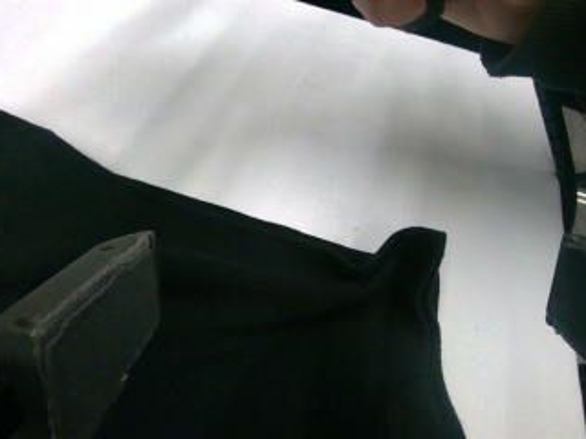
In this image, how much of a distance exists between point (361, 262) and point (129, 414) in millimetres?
119

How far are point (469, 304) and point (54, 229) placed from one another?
0.667ft

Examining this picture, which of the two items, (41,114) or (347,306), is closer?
(347,306)

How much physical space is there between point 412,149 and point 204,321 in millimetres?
166

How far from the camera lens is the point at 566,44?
0.16 m

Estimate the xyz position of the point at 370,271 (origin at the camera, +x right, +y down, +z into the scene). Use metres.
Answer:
(0.039, 0.026, 0.197)

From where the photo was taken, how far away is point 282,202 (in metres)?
0.22

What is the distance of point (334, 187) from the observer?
0.749 feet

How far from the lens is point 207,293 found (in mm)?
180

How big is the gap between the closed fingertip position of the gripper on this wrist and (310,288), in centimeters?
8.0

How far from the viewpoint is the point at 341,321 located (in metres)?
0.18

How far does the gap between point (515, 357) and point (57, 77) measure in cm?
30.3

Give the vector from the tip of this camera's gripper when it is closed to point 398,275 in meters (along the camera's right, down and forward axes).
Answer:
(0.036, 0.021, 0.085)

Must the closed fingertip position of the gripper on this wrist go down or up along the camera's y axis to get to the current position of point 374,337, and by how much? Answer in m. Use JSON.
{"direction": "down", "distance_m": 0.046}

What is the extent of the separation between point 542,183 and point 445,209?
7.8 cm

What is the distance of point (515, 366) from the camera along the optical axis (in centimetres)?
17.8

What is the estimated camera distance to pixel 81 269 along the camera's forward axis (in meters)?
0.07

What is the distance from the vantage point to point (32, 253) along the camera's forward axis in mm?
184

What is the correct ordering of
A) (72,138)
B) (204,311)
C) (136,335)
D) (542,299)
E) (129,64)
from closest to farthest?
(136,335) → (204,311) → (542,299) → (72,138) → (129,64)

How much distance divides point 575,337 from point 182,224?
169 mm

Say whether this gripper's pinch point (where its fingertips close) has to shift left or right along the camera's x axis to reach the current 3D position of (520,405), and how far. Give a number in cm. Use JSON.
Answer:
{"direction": "right", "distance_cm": 8.4}

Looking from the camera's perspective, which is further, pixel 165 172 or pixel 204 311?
pixel 165 172

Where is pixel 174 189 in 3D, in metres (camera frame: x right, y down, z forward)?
(-0.062, -0.016, 0.216)

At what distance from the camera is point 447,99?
285mm

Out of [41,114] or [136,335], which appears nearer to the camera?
[136,335]

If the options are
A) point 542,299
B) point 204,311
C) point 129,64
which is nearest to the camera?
point 204,311

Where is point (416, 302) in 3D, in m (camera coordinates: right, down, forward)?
(0.061, 0.041, 0.190)
